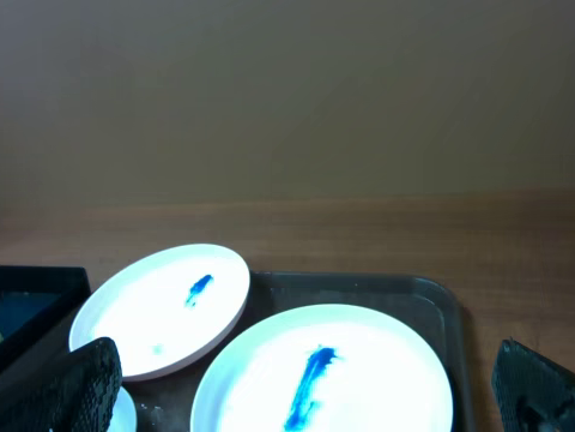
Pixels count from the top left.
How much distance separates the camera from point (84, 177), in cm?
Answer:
76.1 cm
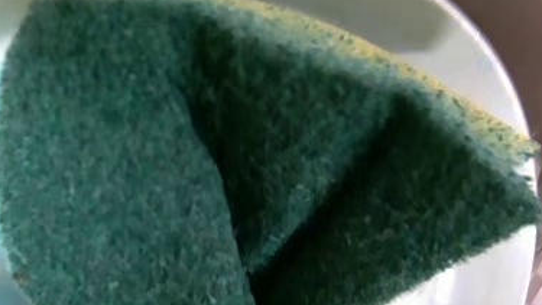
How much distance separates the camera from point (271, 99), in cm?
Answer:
6.8 cm
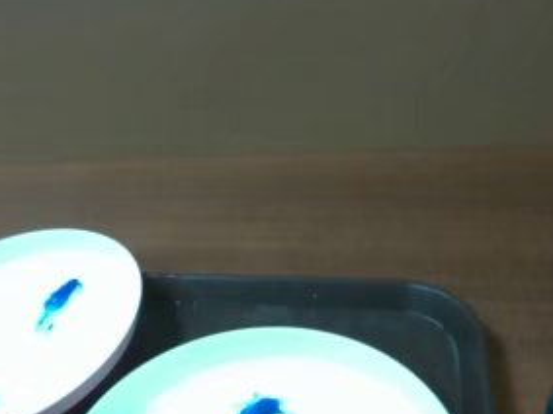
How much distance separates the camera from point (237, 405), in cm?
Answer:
33.7 cm
